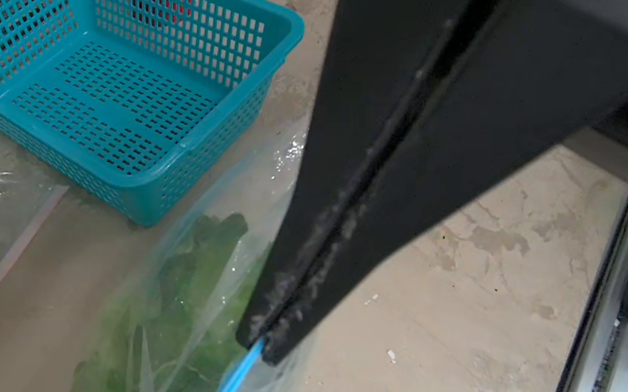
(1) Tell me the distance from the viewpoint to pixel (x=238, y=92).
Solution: 43.2 cm
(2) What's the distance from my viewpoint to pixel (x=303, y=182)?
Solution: 10.1 cm
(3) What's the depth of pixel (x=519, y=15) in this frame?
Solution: 8.3 cm
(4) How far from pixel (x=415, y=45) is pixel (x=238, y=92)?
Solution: 35.7 cm
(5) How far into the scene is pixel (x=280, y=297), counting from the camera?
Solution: 10.7 cm
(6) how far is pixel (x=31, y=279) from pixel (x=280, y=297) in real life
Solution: 38.9 cm
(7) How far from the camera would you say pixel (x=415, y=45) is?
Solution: 9.0 cm
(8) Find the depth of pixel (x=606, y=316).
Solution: 46.8 cm
